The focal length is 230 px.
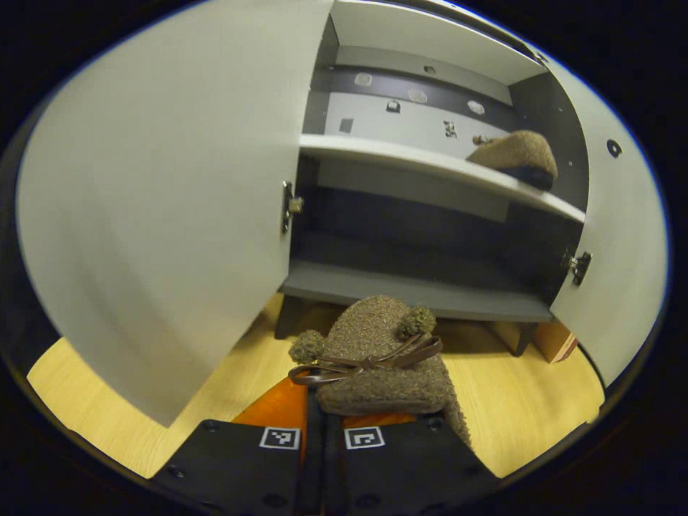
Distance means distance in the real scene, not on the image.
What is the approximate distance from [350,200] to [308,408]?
474 millimetres

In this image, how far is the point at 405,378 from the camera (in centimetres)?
8.7

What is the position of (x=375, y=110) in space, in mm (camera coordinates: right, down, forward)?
(87, -406, 449)

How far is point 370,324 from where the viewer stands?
13.0cm

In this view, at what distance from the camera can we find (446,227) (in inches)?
19.85

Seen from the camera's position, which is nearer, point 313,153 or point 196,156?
point 196,156

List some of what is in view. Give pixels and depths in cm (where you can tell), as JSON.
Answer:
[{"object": "matching brown slipper", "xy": [512, 153]}, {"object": "open grey-and-white shoe cabinet", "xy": [431, 179], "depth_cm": 45.6}, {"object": "ribbon bow", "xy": [374, 358]}]

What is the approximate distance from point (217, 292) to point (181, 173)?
9.2cm

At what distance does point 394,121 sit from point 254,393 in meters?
0.663

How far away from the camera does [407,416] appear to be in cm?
7.6

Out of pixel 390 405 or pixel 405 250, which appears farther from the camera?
pixel 405 250

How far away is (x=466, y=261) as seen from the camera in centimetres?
46.3

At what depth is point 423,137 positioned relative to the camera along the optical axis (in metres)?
0.470

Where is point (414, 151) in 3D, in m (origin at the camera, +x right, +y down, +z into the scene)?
(0.084, -0.138, 0.229)

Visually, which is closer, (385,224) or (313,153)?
(313,153)

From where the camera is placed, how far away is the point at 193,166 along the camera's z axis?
9.0 centimetres

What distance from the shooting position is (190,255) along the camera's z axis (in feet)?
0.344

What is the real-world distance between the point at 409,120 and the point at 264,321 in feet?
1.967
